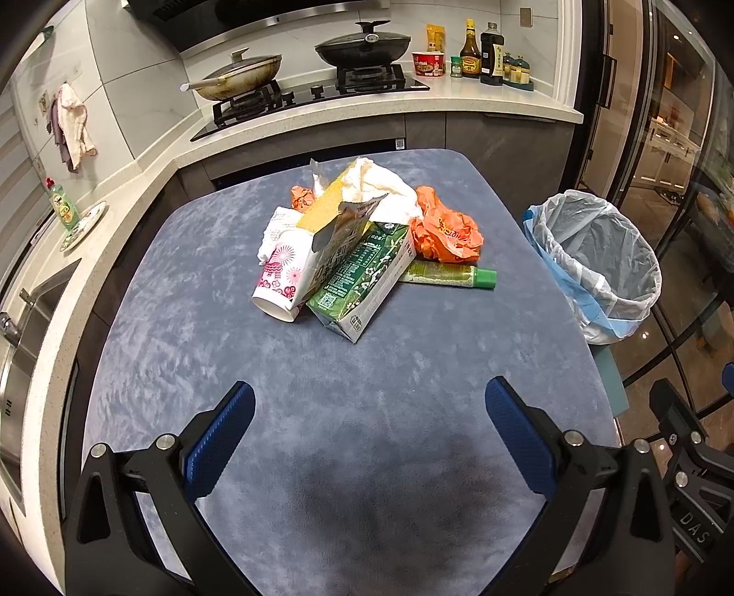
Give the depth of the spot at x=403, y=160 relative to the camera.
49.3 centimetres.
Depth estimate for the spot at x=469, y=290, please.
29.6 centimetres.
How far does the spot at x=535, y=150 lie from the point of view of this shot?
73.7 centimetres.
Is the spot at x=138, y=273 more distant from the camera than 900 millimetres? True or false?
False.
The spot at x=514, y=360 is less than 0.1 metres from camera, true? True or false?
False.
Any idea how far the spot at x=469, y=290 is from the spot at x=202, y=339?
31.9 centimetres.
